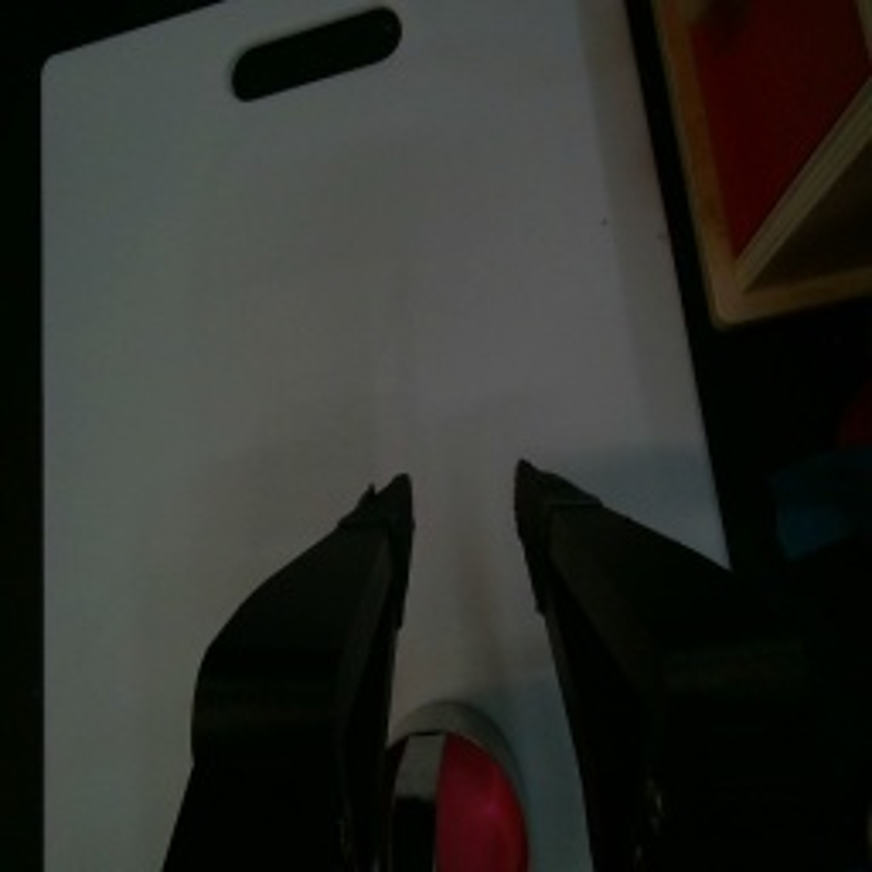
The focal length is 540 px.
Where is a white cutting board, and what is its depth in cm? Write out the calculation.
Pixel: (444, 260)
Edges: (49, 435), (699, 435)
Size in the image = 699 - 49 = 650 px
Physical size ≈ 26.2 cm
Distance = focal length × physical size / size in the image = 540 × 26.2 / 650 = 21.8 cm
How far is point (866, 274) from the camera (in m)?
0.186
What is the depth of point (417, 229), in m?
0.216
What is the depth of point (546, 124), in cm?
21.4
